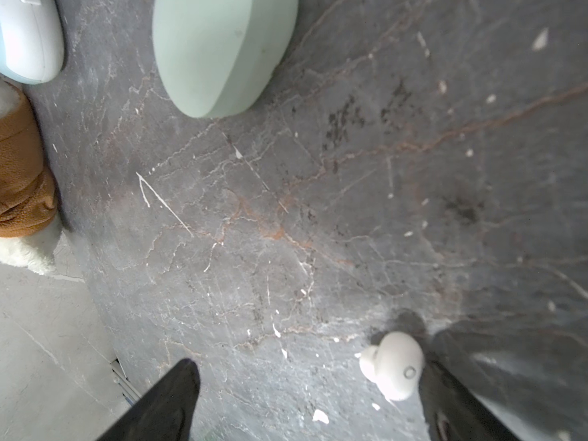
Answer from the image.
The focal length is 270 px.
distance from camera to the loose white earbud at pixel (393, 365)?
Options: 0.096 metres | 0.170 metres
0.096 metres
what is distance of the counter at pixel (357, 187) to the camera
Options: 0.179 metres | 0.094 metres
0.094 metres
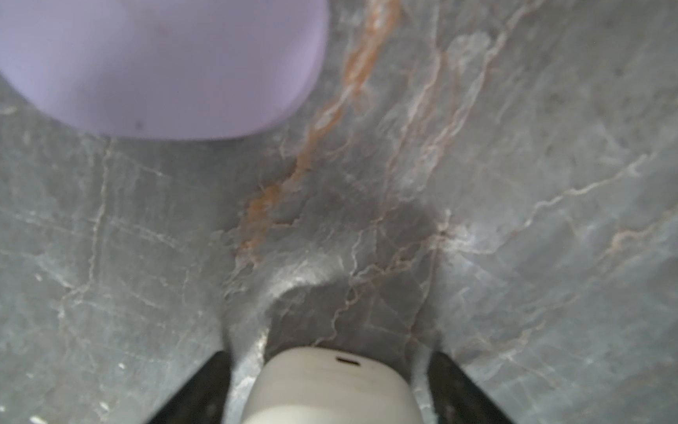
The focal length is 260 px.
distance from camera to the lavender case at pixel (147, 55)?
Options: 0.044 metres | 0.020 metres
0.044 metres
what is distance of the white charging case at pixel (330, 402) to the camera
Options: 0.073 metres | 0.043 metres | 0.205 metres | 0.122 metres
0.073 metres
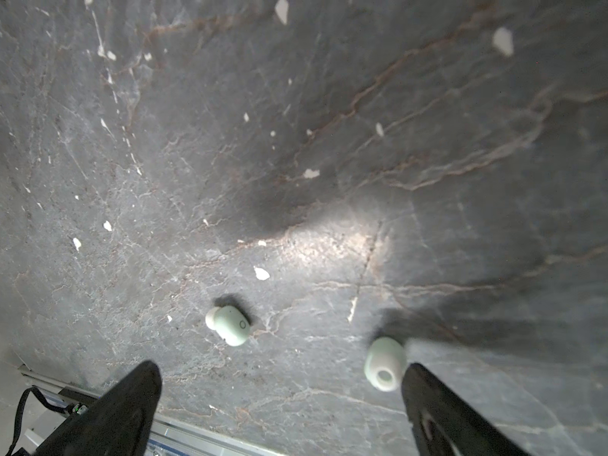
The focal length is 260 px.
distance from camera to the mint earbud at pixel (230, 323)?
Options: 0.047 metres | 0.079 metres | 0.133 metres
0.133 metres
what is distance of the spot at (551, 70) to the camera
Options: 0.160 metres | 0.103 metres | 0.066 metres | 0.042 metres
0.066 metres
